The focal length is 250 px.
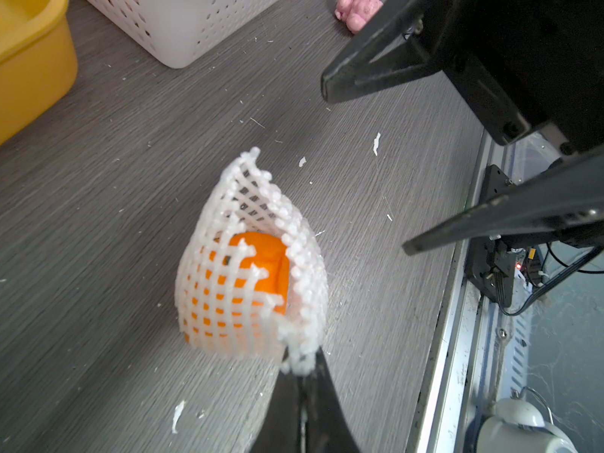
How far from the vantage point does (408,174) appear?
32.1cm

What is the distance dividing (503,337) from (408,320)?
137 mm

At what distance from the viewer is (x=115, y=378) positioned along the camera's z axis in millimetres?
152

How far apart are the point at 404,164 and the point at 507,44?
0.744 ft

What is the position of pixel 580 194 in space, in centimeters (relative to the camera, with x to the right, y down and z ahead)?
(7.0, -0.8, 6.5)

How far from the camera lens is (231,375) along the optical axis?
0.178 meters

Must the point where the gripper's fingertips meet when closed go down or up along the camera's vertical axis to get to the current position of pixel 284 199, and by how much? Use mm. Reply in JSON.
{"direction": "up", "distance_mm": 57}

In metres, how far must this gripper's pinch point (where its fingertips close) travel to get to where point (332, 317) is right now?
0.131

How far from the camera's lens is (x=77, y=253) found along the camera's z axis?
16.0 centimetres

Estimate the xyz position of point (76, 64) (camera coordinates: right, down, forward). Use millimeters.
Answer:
(-165, -111, 179)

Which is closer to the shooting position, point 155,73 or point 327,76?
point 327,76

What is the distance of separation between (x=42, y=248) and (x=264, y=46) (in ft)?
0.876

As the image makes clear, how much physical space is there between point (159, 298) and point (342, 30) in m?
0.385

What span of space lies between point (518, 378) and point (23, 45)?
1.622 feet

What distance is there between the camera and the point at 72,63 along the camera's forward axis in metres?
0.171

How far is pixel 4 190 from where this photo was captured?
15.3cm

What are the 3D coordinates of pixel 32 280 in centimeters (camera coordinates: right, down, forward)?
(-15.8, 3.0, 14.7)

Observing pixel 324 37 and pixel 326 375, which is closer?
pixel 326 375

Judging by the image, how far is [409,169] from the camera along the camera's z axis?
325 millimetres

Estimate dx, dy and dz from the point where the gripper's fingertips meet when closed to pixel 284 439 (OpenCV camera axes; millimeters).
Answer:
(-3, -3, -39)

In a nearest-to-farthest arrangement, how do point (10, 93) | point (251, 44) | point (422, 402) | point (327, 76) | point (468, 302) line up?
point (327, 76) → point (10, 93) → point (422, 402) → point (251, 44) → point (468, 302)

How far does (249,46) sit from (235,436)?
0.330 meters

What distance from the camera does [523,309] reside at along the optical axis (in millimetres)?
293

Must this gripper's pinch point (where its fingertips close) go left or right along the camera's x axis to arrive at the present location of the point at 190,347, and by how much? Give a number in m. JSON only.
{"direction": "left", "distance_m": 0.074}

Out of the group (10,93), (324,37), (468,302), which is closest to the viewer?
(10,93)

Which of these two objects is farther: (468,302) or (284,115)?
(468,302)

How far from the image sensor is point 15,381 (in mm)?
134
